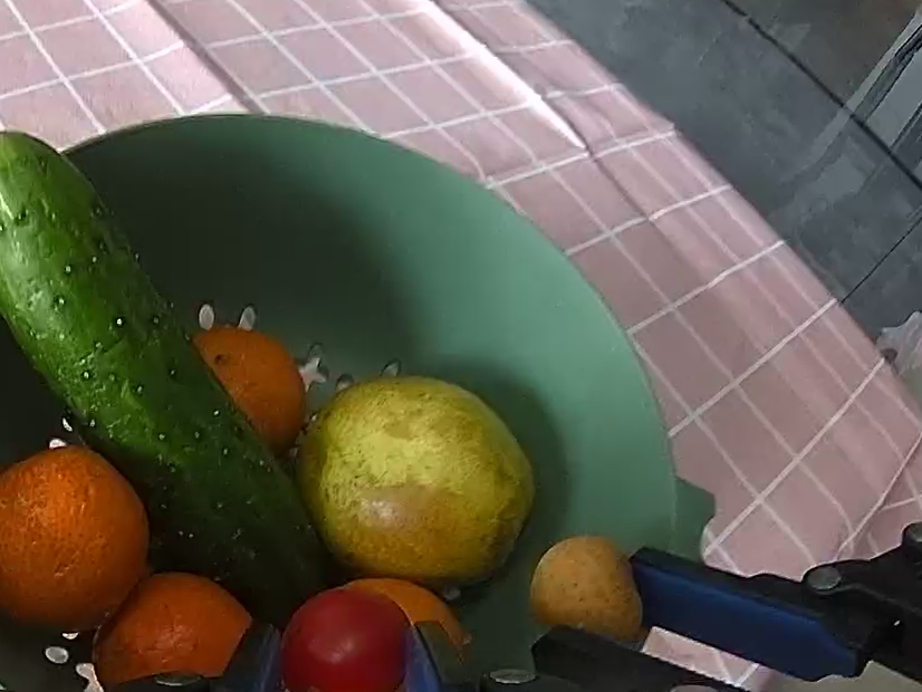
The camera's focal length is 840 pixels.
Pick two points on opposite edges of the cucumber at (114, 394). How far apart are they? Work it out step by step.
Physical size ~ 3.4 cm
Endpoints: (74, 423), (191, 343)
Size in pixels = sqrt((191 - 74)**2 + (423 - 343)**2) = 142 px
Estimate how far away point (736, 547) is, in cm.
30.8
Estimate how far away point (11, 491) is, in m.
0.171
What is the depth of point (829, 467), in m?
0.349
